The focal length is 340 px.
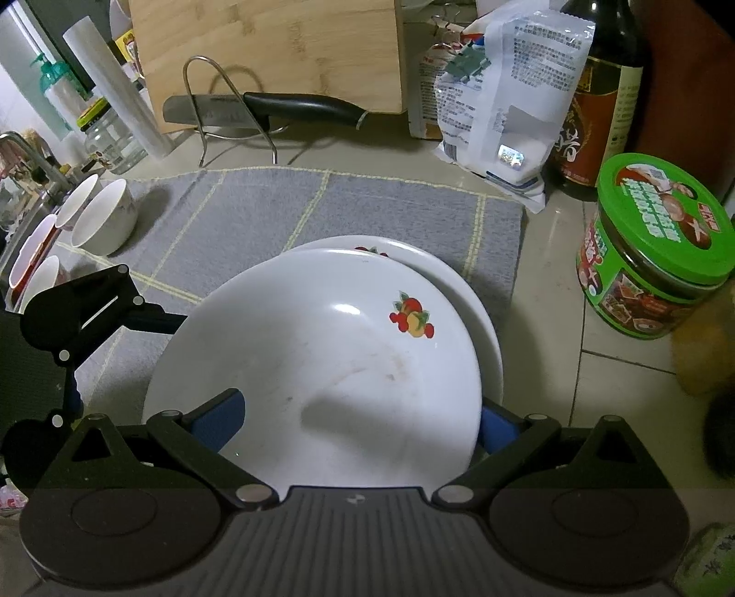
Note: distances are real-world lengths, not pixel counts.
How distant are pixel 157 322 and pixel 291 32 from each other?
266mm

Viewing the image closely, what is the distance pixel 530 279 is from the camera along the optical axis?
20.8cm

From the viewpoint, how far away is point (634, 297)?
0.472 ft

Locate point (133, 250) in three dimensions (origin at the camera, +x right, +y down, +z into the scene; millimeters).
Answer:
(-265, -75, 343)

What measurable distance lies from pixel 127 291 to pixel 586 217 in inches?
13.22

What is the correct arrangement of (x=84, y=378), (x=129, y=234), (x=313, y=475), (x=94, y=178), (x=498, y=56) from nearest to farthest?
(x=313, y=475), (x=498, y=56), (x=84, y=378), (x=129, y=234), (x=94, y=178)

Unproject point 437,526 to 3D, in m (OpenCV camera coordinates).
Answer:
(0.014, 0.035, 0.047)

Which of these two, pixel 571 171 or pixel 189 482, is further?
pixel 571 171

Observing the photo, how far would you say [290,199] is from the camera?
300 millimetres

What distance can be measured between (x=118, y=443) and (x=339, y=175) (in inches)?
11.24

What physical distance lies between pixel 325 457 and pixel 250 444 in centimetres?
4.0

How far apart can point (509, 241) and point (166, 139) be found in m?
0.522

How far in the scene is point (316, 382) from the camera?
0.174 metres

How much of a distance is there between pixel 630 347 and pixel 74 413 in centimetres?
33.2

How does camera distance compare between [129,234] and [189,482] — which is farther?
[129,234]

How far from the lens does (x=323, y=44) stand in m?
0.225

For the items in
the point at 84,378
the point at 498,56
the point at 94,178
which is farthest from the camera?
the point at 94,178

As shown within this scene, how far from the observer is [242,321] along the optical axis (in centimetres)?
18.4

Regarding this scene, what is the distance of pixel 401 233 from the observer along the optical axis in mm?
249

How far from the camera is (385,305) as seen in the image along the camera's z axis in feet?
0.538

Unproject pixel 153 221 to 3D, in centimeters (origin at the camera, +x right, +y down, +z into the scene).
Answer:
(-24.9, -11.3, 35.8)

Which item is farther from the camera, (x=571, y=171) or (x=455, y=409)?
(x=571, y=171)

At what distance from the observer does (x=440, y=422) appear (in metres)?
0.126
